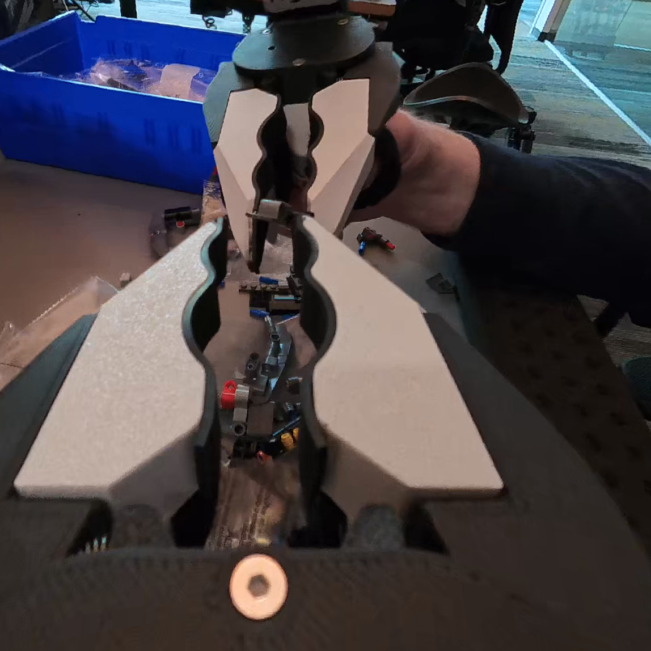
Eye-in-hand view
Compute the depth of the point at (x=507, y=325) in camera coordinates.

~35.5 cm

So how far away from us is the point at (x=538, y=149) in this picture?

~228.0 cm

Estimate, in the real 3D scene, the distance from the point at (x=507, y=325) to the point at (x=526, y=74).

~343.6 cm

